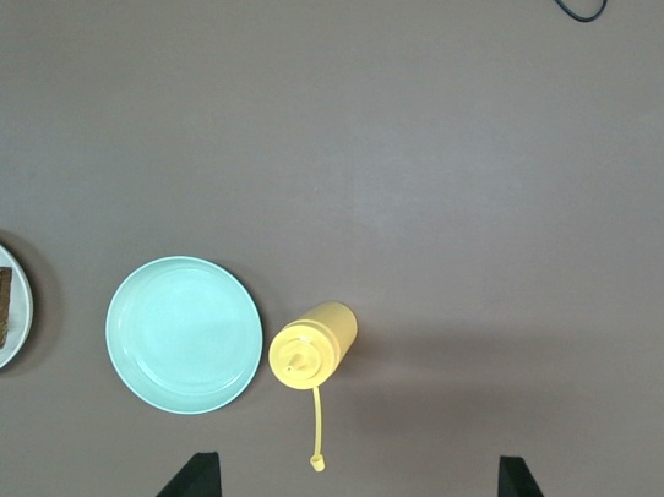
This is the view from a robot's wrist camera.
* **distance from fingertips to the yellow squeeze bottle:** 269 mm
